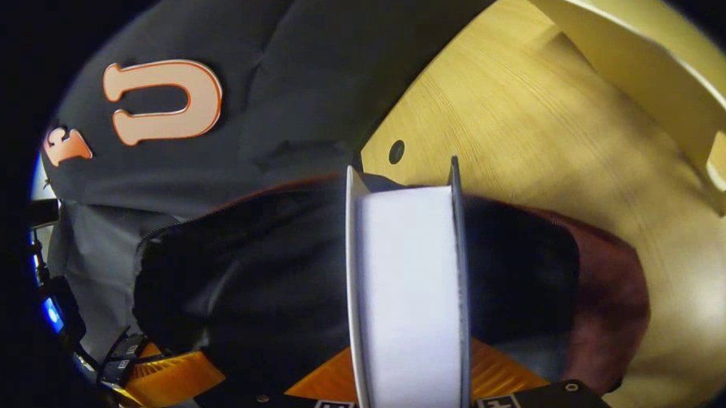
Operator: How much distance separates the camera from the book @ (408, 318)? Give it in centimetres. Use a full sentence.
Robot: The distance between the lens and the book @ (408, 318) is 8.0 cm.
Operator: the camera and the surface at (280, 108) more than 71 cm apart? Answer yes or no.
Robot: No
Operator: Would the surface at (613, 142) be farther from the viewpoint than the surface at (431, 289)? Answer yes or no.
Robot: Yes
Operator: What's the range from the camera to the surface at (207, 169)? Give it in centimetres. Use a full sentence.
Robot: From the viewpoint of this photo, the surface at (207, 169) is 57.0 cm away.
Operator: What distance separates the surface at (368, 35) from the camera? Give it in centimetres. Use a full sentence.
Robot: The surface at (368, 35) appears at a camera distance of 35.7 cm.
